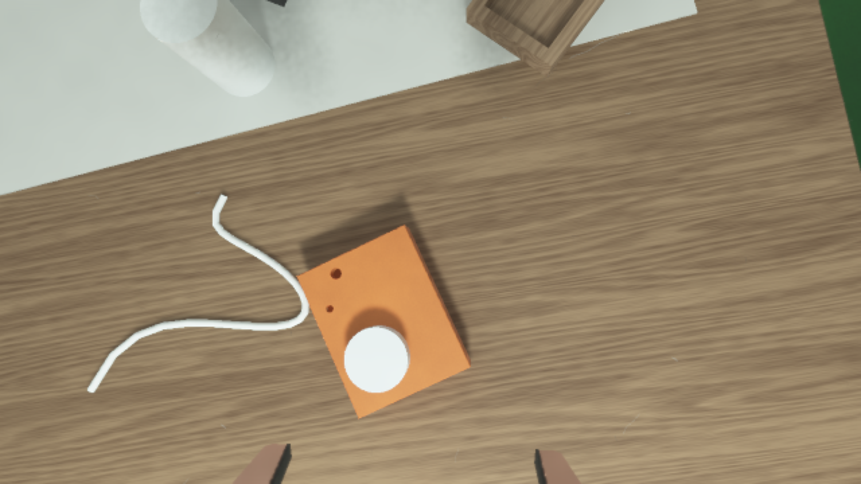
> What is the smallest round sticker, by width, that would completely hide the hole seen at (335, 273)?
7 mm
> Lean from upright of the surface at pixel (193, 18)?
90°
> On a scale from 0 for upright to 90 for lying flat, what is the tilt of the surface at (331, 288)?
90°
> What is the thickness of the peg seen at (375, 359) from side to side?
36 mm
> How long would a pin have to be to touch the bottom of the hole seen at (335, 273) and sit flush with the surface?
7 mm
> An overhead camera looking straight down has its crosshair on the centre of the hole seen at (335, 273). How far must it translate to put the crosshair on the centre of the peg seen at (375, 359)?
55 mm
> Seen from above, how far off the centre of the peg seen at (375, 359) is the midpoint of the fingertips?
36 mm
